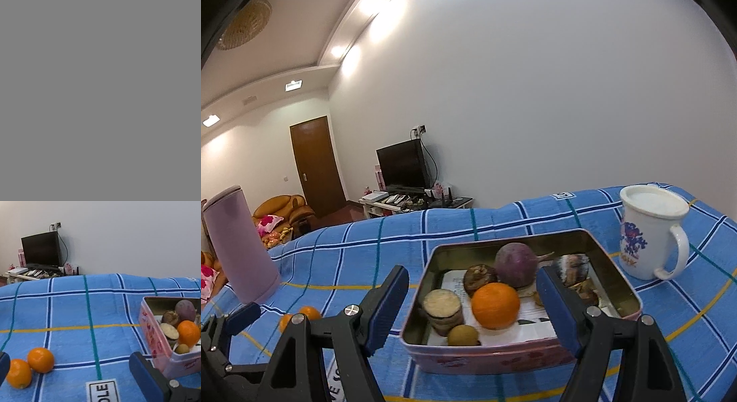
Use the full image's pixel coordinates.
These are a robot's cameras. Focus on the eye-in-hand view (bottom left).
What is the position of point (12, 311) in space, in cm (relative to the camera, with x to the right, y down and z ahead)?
(-18.2, 1.8, 26.0)

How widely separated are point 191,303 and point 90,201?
1.447 m

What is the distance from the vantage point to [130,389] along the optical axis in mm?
149

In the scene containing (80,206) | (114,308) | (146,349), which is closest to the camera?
(146,349)

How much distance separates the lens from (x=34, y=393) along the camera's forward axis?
0.443 feet

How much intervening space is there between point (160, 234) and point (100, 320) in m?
1.141

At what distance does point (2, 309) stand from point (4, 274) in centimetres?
345.6

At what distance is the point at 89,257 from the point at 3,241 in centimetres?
224.2

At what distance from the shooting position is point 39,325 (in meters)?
0.252

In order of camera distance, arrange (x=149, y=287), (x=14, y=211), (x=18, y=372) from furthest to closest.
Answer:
(x=14, y=211)
(x=149, y=287)
(x=18, y=372)

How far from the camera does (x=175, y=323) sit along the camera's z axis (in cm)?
23.5

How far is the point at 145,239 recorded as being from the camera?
1.165 m

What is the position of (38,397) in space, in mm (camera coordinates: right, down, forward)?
(-68, 114, 131)

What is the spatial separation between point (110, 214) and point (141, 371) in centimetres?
143.2

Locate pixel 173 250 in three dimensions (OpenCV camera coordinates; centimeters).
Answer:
(64.6, -43.6, 106.4)

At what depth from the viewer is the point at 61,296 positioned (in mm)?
287

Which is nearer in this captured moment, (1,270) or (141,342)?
(141,342)

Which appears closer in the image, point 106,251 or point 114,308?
point 114,308

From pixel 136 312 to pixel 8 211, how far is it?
2.940 m

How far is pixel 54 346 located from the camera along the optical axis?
215 mm

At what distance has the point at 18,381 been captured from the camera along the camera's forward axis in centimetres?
13.0

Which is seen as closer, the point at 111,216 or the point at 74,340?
the point at 74,340

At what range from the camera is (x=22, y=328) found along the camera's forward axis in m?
0.243
